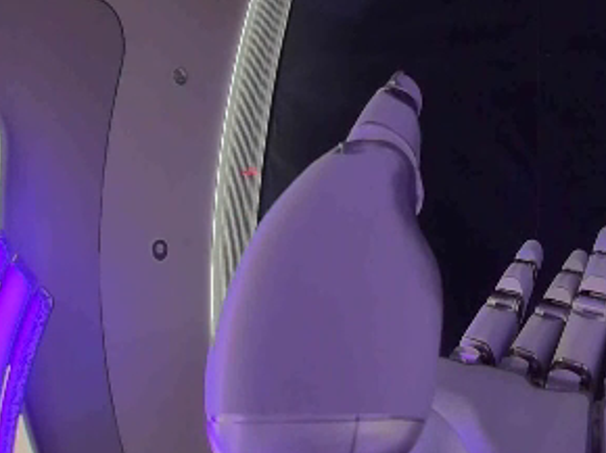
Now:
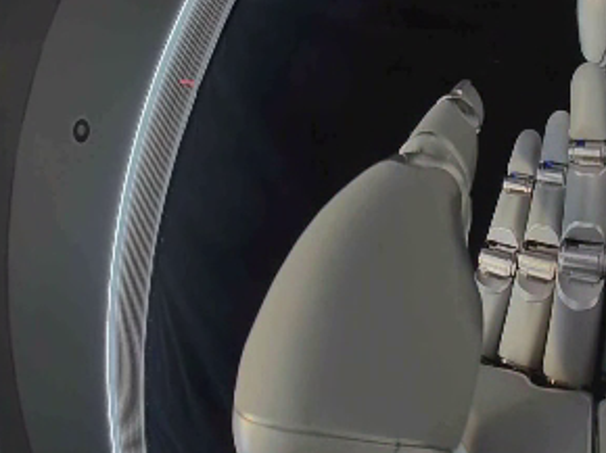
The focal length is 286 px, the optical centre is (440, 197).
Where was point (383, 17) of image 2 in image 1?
[418, 52]
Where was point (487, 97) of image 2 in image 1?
[543, 102]
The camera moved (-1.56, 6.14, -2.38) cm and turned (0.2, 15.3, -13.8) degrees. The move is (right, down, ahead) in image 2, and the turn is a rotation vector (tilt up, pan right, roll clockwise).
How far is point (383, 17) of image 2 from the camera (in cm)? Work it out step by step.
Match in image 1: (418, 52)
Lens distortion: too large to triangulate
Depth ~ 72.4 cm
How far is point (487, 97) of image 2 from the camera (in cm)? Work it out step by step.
Match in image 1: (543, 102)
Lens distortion: too large to triangulate
Depth ~ 62.0 cm
